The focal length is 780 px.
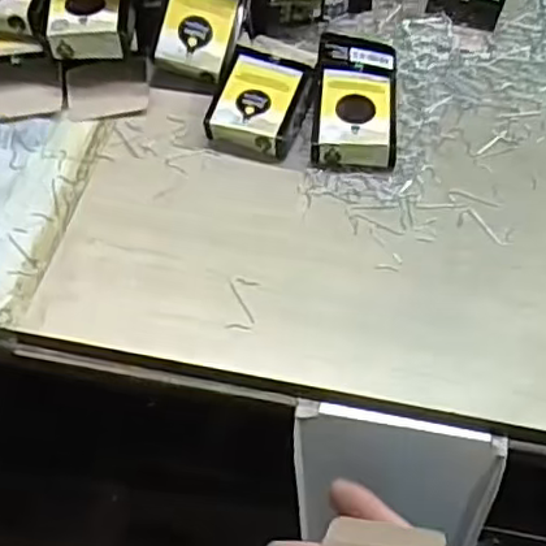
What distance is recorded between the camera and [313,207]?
49.8cm

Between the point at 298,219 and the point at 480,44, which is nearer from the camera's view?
the point at 298,219

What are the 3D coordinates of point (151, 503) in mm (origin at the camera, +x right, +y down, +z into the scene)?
(-139, 264, 887)

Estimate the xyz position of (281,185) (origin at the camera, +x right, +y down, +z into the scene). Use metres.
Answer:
(0.006, -0.057, 0.508)

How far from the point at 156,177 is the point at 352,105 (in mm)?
136

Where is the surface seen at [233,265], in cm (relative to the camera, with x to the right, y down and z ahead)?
(-2.4, -0.4, 47.2)

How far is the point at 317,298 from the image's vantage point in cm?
46.2

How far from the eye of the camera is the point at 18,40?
1.788 feet

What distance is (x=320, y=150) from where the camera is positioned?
1.666ft

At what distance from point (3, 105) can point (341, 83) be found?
0.228 metres

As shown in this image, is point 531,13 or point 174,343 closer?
point 174,343

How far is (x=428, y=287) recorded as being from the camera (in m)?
0.463

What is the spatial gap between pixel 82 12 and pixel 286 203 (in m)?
0.193

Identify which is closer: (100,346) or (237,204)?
(100,346)

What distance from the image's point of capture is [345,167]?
51.2cm

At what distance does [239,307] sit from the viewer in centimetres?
45.7

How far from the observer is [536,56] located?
57.2cm

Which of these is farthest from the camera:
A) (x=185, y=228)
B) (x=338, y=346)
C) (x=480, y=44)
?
(x=480, y=44)

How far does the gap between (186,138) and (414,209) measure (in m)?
0.160

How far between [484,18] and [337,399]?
1.062ft

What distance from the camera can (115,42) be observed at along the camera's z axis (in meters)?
0.537

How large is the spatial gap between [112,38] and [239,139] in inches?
4.36

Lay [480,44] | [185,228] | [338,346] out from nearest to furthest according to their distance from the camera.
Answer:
[338,346] < [185,228] < [480,44]
